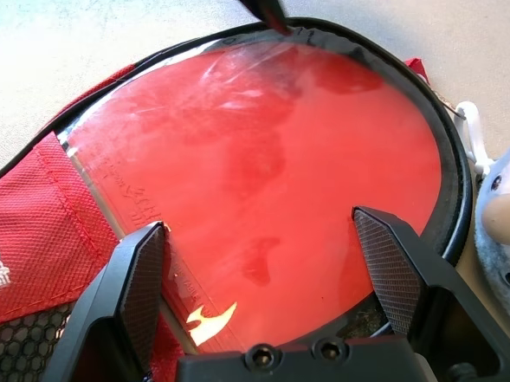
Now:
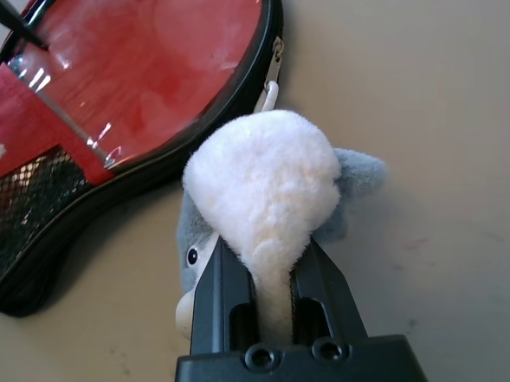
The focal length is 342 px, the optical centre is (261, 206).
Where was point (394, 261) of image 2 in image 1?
out of view
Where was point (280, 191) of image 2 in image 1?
out of view
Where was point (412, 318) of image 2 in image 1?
out of view
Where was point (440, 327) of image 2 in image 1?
out of view
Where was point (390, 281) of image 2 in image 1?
out of view
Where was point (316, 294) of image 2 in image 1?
on the gripper
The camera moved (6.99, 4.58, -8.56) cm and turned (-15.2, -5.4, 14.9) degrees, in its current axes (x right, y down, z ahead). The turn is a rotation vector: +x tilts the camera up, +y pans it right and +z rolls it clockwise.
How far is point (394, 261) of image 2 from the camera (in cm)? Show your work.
In image 1: out of view, so can't triangulate
Estimated depth ≈ 17.3 cm
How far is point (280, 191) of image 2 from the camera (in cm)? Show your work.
In image 1: out of view, so can't triangulate
Estimated depth ≈ 10.4 cm
